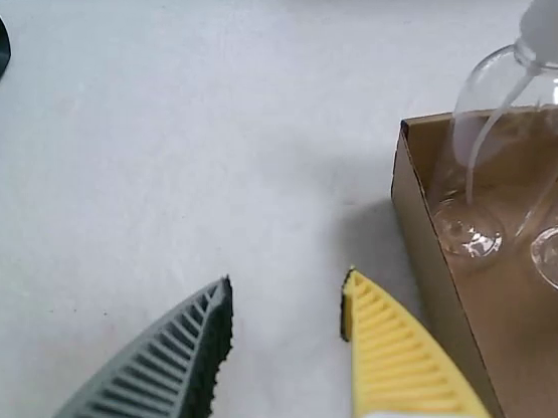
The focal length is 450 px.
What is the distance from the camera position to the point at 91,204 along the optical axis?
27.4 cm

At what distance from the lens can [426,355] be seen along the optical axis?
0.104 metres

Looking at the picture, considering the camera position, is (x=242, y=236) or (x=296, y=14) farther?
(x=296, y=14)

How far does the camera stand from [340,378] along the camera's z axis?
0.200 m

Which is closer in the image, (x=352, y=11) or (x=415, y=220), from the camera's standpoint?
(x=415, y=220)

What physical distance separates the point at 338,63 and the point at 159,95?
0.136 meters

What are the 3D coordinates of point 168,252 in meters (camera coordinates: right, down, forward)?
(-0.061, 0.024, 0.246)

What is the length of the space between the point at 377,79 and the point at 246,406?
236 millimetres

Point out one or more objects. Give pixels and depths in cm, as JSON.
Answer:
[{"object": "capped bottle", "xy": [504, 105], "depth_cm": 15.4}]

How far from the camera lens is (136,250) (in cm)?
25.0

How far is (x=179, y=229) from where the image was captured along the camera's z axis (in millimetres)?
256

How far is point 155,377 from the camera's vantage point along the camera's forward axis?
91 mm

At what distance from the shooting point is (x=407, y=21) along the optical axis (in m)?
0.371

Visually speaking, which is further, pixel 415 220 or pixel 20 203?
pixel 20 203

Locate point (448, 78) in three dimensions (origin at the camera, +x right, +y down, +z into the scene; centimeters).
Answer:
(11.9, -9.1, 32.3)

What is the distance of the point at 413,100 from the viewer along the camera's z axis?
1.023 ft

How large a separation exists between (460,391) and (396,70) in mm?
279

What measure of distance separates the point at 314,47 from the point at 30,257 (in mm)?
251
